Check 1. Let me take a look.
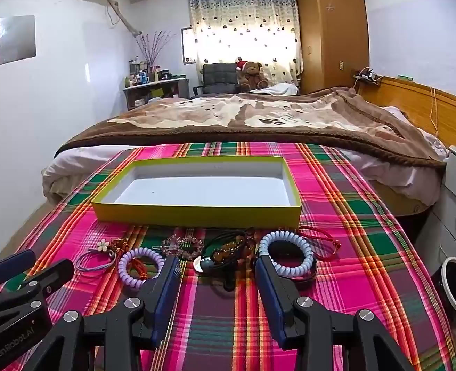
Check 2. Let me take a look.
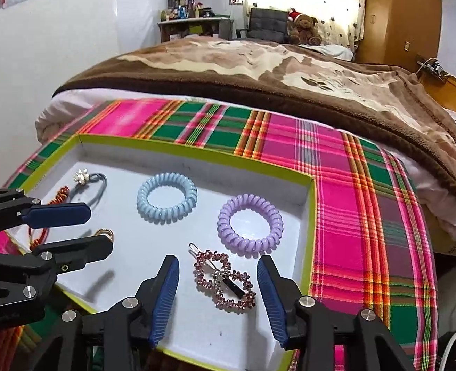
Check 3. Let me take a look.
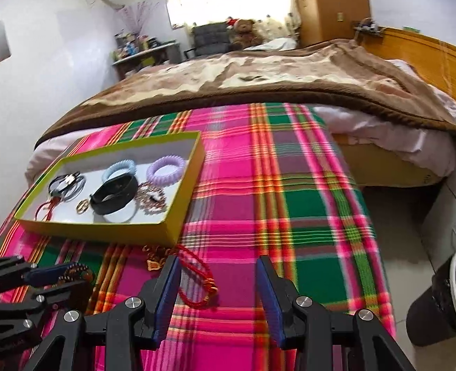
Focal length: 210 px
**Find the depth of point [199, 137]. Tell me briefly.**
The scene depth at point [199, 137] is 25.1 cm.

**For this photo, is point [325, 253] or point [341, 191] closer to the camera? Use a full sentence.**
Of point [325, 253] and point [341, 191], the one in front from the camera's view is point [325, 253].

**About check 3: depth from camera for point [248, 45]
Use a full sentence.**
Seen from the camera, point [248, 45] lies at a depth of 205.6 cm.

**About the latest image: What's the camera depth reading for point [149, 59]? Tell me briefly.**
By my estimate, point [149, 59] is 218.1 cm from the camera.

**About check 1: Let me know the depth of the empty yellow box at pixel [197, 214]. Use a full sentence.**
The distance between the camera and the empty yellow box at pixel [197, 214] comes out to 24.5 cm.

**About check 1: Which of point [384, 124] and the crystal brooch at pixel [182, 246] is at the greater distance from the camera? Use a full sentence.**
For point [384, 124] versus the crystal brooch at pixel [182, 246], the deeper object is point [384, 124].

